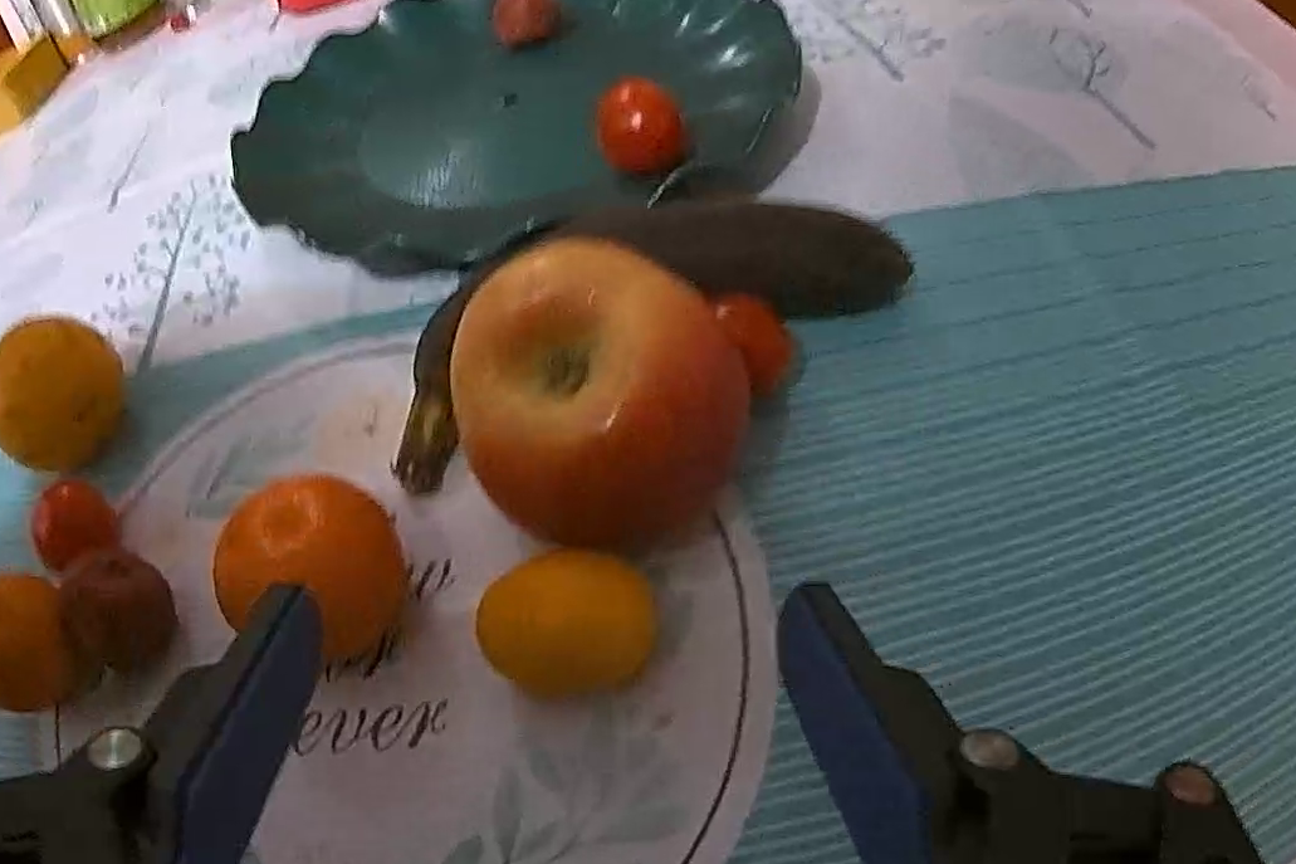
Q: Pulled directly away from the camera, would the apple lead the way ahead of the tomato @ (x=639, y=125)? Answer in JSON.
A: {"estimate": "no"}
Q: If you set aside whichever of the dark banana and the small reddish fruit @ (x=524, y=15) is farther from the camera, is the small reddish fruit @ (x=524, y=15) what remains? Answer in JSON.
A: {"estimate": "no"}
Q: In the camera image, which one lacks the other on its left side: the dark banana or the small reddish fruit @ (x=524, y=15)? Answer in JSON.
A: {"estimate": "the small reddish fruit"}
Q: If you're looking at the dark banana in the image and want to look at the small reddish fruit @ (x=524, y=15) next, which way do you shift your gaze, right or left? Answer in JSON.
A: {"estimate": "left"}
Q: With a depth crop keeping only points farther than some threshold, which of the apple or the tomato @ (x=639, y=125) could be kept while the other is removed? Answer in JSON.
A: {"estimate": "the tomato"}
Q: From which side should air be blown at the green scalloped plate @ (x=395, y=152) to move it toward the photo's middle, left or right? Answer in JSON.
A: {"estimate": "left"}
